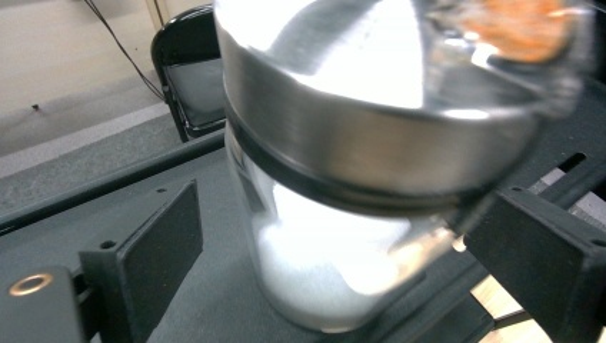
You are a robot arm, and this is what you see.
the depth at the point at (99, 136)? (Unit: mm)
The depth is 1469 mm.
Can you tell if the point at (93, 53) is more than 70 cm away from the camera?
yes
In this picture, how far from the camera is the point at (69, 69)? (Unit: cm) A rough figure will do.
It's roughly 139 cm from the lens.
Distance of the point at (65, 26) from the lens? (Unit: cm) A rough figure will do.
It's about 127 cm away.
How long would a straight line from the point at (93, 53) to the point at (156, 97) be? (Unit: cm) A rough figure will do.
Around 35 cm, point to point.
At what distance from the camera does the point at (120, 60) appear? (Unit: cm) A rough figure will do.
147 cm from the camera.
